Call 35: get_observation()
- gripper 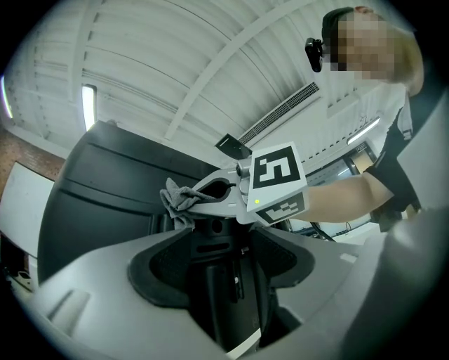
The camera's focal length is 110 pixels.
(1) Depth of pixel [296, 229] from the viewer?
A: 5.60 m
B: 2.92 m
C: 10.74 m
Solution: B
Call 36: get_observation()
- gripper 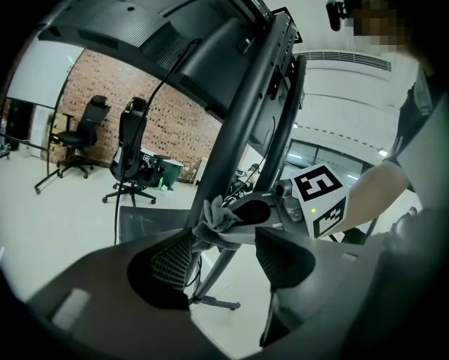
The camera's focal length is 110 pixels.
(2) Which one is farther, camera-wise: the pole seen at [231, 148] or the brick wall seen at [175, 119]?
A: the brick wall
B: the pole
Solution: A
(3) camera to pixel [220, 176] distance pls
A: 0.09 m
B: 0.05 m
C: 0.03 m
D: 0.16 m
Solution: D
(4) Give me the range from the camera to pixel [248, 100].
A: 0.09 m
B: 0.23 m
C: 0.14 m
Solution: C
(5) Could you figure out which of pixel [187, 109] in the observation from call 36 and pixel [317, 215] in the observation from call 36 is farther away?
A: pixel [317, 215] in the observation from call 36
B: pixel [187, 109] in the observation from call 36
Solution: B
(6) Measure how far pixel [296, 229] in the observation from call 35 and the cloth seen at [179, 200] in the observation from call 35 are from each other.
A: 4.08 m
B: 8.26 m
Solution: A
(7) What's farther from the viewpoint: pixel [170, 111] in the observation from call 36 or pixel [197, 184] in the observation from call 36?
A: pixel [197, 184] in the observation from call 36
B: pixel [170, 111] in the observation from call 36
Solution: A
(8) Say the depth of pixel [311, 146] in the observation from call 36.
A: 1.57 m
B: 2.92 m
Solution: B
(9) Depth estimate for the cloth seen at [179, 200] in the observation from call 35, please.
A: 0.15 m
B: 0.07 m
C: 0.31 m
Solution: A
